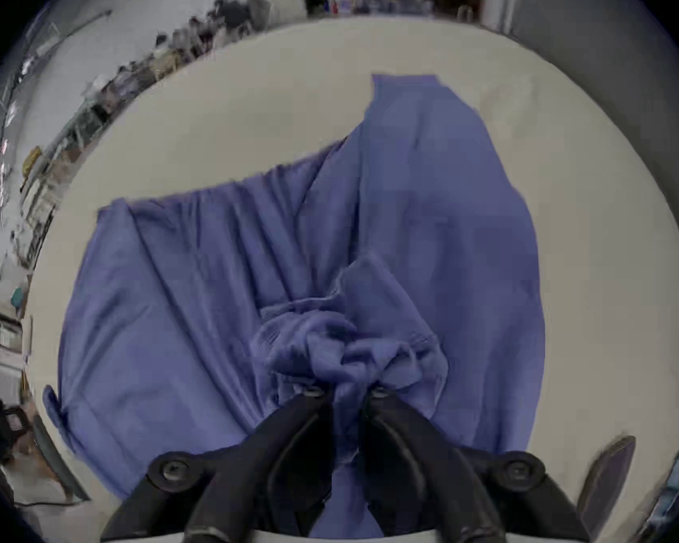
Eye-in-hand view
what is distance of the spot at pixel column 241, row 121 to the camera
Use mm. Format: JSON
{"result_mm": 197}

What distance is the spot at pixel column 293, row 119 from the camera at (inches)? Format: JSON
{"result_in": 7.1}

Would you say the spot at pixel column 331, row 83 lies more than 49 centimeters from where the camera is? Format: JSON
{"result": false}

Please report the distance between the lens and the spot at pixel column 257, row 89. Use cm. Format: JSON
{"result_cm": 22.9}

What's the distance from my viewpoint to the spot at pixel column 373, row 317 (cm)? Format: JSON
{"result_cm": 11.4}

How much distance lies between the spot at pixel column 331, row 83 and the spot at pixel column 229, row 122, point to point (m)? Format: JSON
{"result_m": 0.120}

